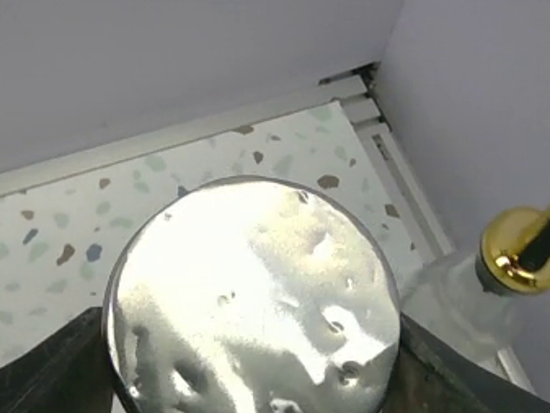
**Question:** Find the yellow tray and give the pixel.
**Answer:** I don't see the yellow tray anywhere in the frame.

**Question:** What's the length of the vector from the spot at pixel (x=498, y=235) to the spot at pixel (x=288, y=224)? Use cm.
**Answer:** ~16.1 cm

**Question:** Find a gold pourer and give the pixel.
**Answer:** (x=526, y=258)

